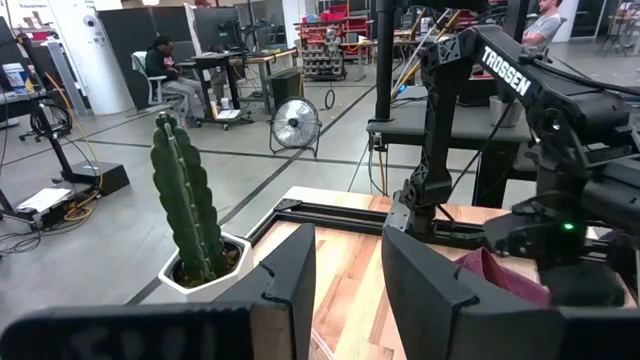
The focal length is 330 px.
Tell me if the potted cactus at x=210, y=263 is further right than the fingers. nope
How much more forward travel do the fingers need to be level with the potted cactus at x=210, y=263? The along-axis distance from the fingertips to the potted cactus at x=210, y=263 works out to 0.32 m.
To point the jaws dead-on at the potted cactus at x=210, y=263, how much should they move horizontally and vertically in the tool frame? The sideways and vertical offset from the gripper's axis to the potted cactus at x=210, y=263 is 0.18 m to the left and 0.22 m down.
